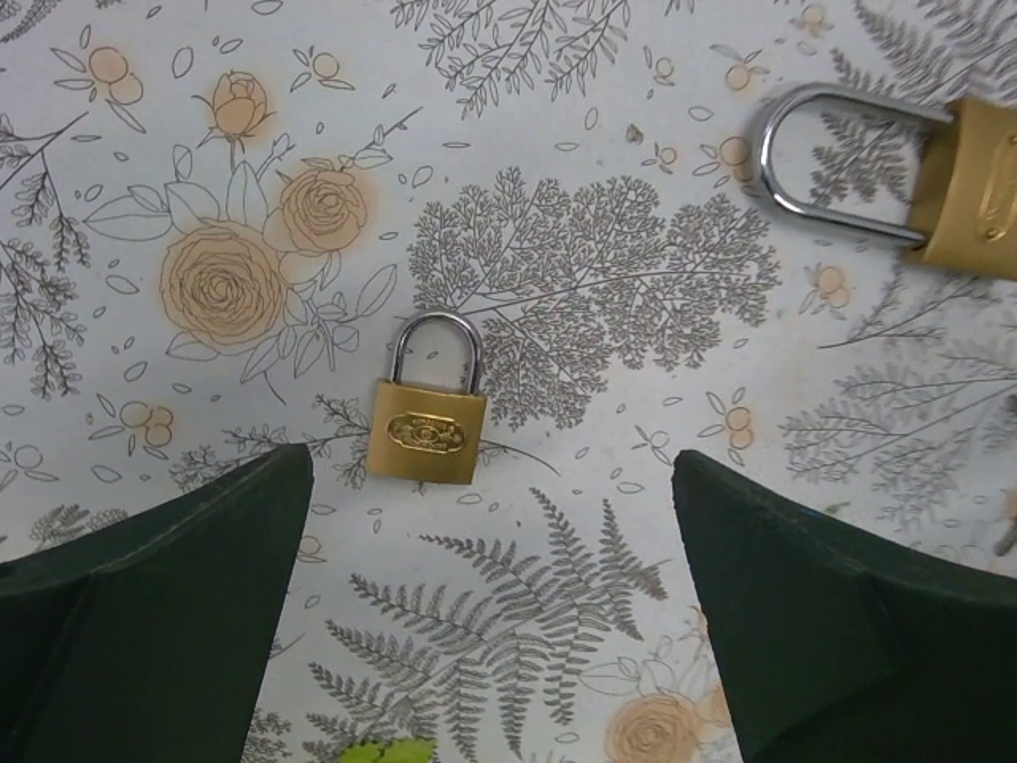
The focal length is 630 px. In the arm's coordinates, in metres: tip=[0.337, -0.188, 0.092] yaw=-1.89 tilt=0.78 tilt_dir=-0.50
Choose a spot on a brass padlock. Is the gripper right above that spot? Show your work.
Brass padlock: pixel (425, 429)
Spot straight below the gripper: (460, 420)
Offset right in the picture: about -0.012 m
Offset up in the picture: about -0.003 m
Picture right, in the arm's axes = (cos(yaw), sin(yaw)) = (cos(-1.89), sin(-1.89)) = (-0.314, -0.949)
Picture up, in the arm's axes = (-sin(yaw), cos(yaw)) = (0.949, -0.314)
Move = offset right * picture right + offset up * picture up = -0.012 * (-0.314, -0.949) + (-0.003) * (0.949, -0.314) = (0.001, 0.012) m
Goal = tip + move = (0.337, -0.188) + (0.001, 0.012) = (0.338, -0.176) m
Length of the move = sqrt(0.001^2 + 0.012^2) = 0.012 m
Lined up (within 0.02 m)? 0.012 < 0.02, so yes
